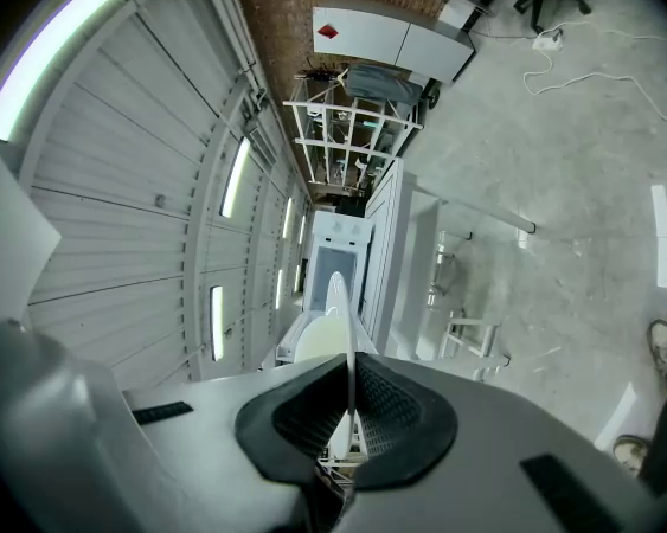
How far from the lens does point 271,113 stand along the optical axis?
298.7cm

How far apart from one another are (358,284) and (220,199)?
10.345 feet

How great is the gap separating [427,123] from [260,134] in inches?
116.55

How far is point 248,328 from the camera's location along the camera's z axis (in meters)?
4.37

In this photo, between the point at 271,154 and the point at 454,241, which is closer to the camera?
the point at 454,241

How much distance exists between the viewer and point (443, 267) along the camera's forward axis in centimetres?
142.3

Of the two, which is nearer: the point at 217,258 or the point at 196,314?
the point at 196,314

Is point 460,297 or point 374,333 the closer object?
point 374,333

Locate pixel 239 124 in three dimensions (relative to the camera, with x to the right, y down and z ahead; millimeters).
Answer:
(-1767, -2557, 2591)

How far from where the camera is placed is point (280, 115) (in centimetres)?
313.6

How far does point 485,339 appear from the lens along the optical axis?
767 mm

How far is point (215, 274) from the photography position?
299.0 centimetres

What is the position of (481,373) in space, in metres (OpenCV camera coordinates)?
(0.875, 0.658, 0.764)

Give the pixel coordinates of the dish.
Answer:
(346, 321)

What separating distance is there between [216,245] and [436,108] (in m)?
4.01

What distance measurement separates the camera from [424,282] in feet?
2.15

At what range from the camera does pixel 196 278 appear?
225.1 centimetres

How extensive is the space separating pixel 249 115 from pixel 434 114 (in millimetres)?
3186
